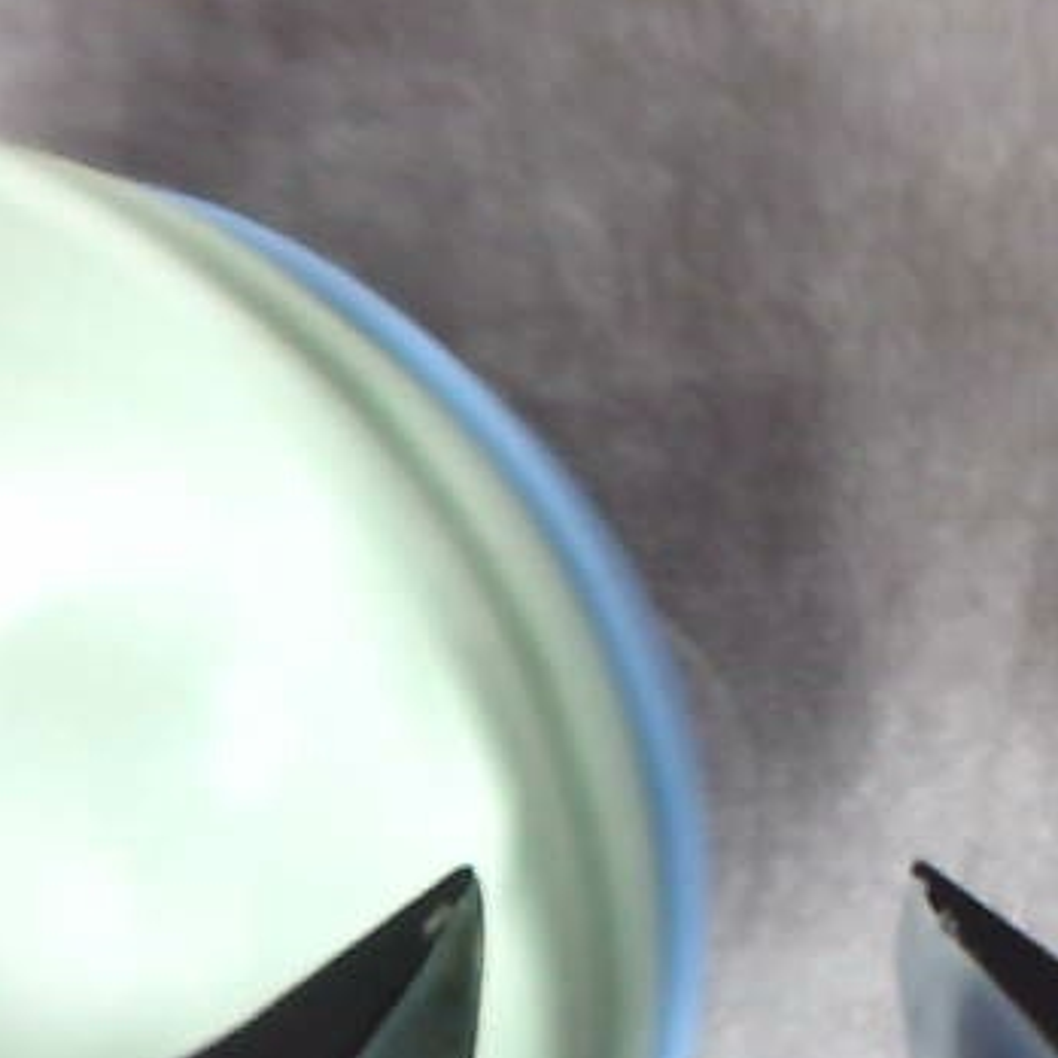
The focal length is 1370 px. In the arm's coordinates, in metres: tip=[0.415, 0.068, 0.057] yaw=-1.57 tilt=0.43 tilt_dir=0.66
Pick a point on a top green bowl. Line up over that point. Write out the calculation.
Top green bowl: at (65, 673)
Spot straight below the gripper: (705, 892)
Offset right in the image ≈ -0.085 m
Offset up in the image ≈ 0.018 m
Image right, in the arm's axes = (cos(yaw), sin(yaw)) = (cos(-1.57), sin(-1.57)) = (0.001, -1.000)
Image up, in the arm's axes = (-sin(yaw), cos(yaw)) = (1.000, 0.001)
Move = offset right × image right + offset up × image up = -0.085 × (0.001, -1.000) + 0.018 × (1.000, 0.001) = (0.018, 0.085) m
Goal = tip + move = (0.415, 0.068) + (0.018, 0.085) = (0.433, 0.153) m
Distance to move = √(0.018² + 0.085²) = 0.087 m
Already lined up (within 0.02 m)? 0.087 ≥ 0.02, so no
